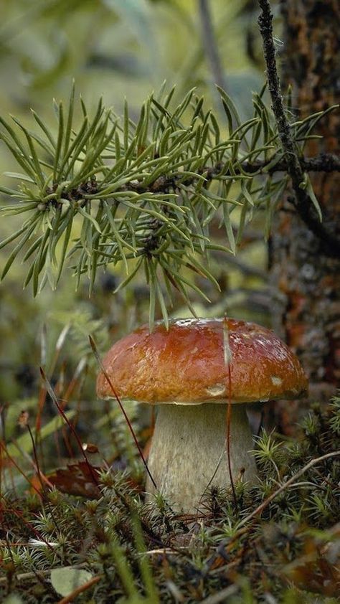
- viewer distance to the red plant stem located at (229,407): 370 mm
- viewer distance to the thin twig located at (122,407): 386 mm
- viewer distance to the white mushroom stem located at (198,452): 402 mm
